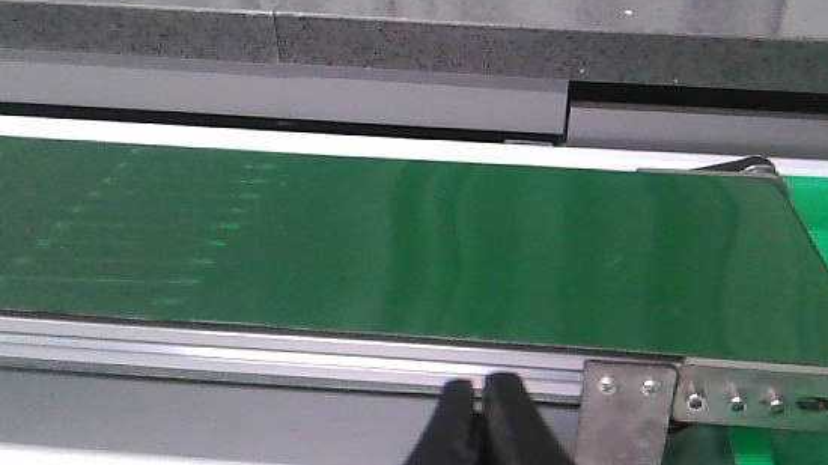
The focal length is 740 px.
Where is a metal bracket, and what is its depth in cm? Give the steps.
Position in the image: (627, 395)
Endpoints: (580, 422), (665, 431)
Span in the image = sqrt((665 - 580)**2 + (431 - 422)**2) = 85 px
Real span ~ 3.2 cm
Distance from the camera = focal length * real span / span in the image = 740 * 3.2 / 85 = 27.9 cm
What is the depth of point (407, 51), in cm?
54.8
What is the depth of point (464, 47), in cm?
54.2
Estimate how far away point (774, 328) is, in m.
0.285
